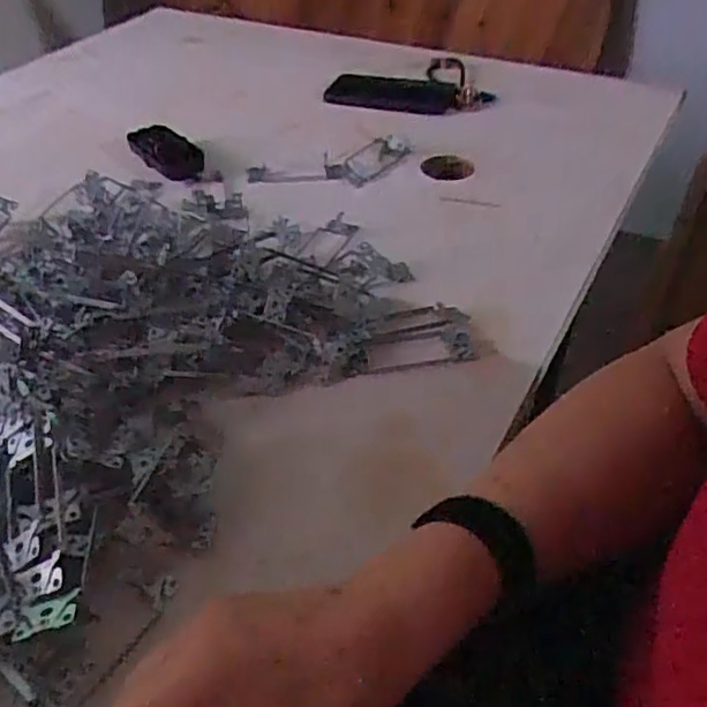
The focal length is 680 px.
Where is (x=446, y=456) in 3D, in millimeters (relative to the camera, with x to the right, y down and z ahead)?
(64, 70, 468)

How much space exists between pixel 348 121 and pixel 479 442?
0.495m

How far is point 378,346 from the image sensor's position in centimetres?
53.4

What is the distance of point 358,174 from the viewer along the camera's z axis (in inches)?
29.39

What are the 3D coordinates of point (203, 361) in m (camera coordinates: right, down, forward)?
(-0.113, 0.006, 0.507)

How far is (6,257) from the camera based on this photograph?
62.4cm

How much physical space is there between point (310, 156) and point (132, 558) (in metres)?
0.538

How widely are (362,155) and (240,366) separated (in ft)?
1.119

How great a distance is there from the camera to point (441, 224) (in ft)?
2.260

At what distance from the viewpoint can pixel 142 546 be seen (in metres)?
0.395

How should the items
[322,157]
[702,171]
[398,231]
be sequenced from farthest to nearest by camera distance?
[702,171]
[322,157]
[398,231]

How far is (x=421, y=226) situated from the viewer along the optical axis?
684 millimetres

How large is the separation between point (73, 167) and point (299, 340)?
0.390 metres

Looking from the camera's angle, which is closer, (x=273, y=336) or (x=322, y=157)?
(x=273, y=336)

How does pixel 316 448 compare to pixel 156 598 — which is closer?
pixel 156 598

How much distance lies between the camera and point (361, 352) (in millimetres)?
528

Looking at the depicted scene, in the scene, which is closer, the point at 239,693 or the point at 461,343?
the point at 239,693

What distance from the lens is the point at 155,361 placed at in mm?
493

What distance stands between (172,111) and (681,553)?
114.3cm

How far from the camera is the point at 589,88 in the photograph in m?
0.908

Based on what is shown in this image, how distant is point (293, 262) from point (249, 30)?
66.1 cm

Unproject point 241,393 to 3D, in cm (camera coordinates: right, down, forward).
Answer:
(-8.4, 3.0, 50.6)

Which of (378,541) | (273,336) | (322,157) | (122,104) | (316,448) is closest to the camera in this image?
(378,541)
